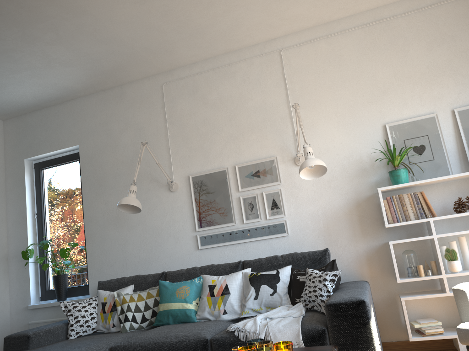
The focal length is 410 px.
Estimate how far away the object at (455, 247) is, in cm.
295.9
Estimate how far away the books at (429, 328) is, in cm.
291.2
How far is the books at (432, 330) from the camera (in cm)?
290.6
